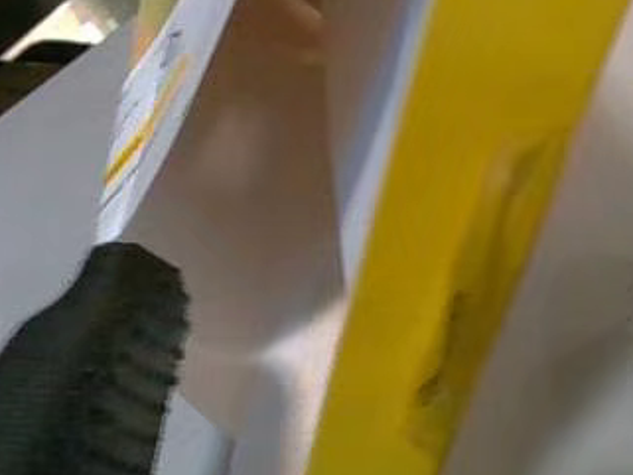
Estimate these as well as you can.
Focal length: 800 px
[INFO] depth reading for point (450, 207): 64 millimeters
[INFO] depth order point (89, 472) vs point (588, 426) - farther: Point (588, 426)
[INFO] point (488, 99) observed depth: 60 millimeters
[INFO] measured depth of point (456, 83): 60 millimeters
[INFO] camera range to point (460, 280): 66 millimeters
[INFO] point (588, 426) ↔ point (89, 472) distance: 60 millimeters
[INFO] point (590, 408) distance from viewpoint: 99 millimeters
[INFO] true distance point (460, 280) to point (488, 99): 15 millimeters
